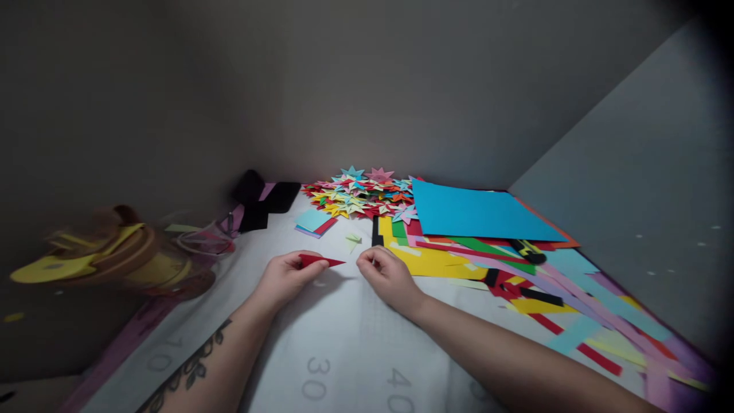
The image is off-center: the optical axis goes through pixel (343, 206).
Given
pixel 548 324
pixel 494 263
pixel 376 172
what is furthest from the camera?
pixel 376 172

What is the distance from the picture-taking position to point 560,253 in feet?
1.20

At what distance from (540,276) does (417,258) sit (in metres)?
0.21

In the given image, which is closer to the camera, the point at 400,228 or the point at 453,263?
the point at 453,263

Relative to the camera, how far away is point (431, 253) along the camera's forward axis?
0.36 m

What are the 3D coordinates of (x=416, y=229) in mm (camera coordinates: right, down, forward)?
(165, 69, 409)

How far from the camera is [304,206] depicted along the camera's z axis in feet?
1.63

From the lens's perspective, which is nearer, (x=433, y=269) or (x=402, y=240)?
(x=433, y=269)

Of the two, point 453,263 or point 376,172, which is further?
point 376,172

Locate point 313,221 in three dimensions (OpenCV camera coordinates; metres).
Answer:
(-0.074, 0.048, 0.438)

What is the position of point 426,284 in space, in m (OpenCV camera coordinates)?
(0.143, 0.179, 0.312)

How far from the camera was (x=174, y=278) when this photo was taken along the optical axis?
0.813ft

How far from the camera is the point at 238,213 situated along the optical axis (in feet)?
1.55

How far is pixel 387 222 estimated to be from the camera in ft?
1.43

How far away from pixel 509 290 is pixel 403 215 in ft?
0.82

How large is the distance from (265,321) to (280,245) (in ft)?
0.58

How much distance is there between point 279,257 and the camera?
27.0 cm

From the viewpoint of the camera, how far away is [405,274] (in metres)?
0.25

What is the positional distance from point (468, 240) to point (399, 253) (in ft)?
0.51

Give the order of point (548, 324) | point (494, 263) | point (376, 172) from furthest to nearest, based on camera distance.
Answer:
point (376, 172), point (494, 263), point (548, 324)

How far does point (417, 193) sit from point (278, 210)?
371 millimetres

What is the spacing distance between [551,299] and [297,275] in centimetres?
41.9

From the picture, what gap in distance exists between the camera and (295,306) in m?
0.29
